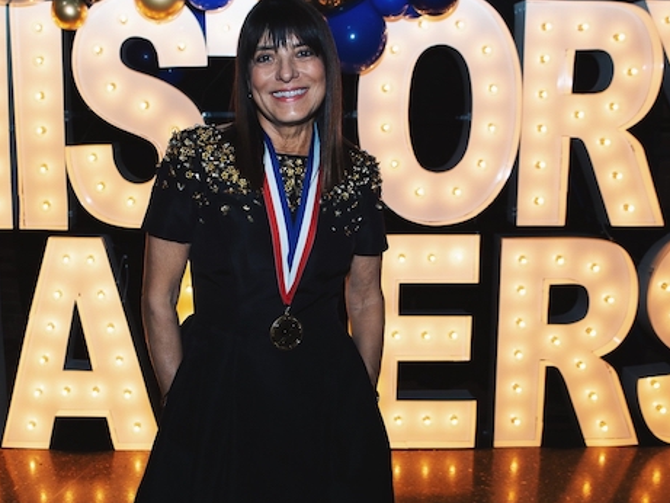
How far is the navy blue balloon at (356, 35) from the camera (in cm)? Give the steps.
Opposite edges: (351, 7), (369, 68)
True size ~ 24.4 cm
Size in the image = sqrt((369 - 351)**2 + (68 - 7)**2) = 64 px
Focal length ~ 880 px
Distance = focal length * true size / size in the image = 880 * 24.4 / 64 = 335.5 cm
